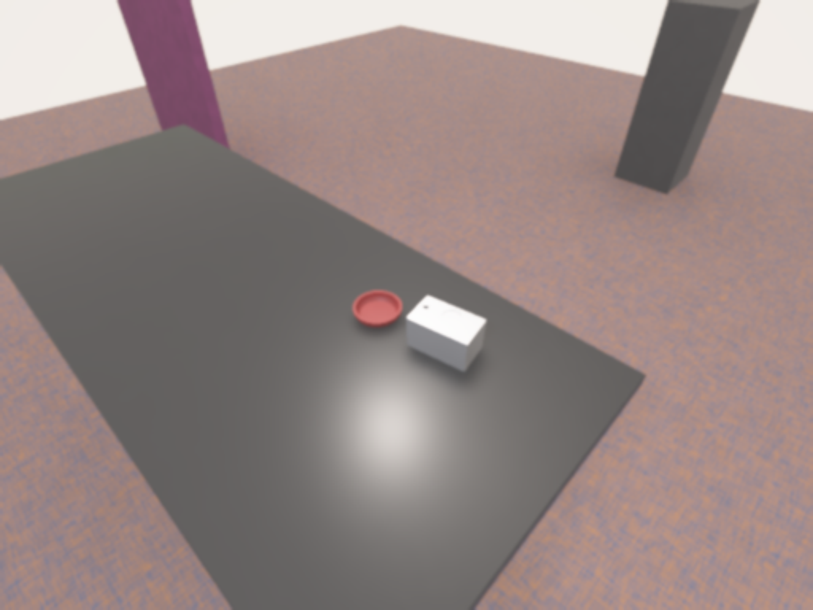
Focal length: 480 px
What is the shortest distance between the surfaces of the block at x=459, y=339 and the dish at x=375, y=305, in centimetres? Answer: ~4.1cm
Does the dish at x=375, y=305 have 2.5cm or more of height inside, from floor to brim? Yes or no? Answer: no
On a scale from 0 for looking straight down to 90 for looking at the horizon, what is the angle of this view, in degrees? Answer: ~48 deg
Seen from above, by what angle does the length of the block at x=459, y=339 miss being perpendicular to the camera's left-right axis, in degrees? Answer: ~57 deg
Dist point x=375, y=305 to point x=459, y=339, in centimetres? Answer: ~20.0cm
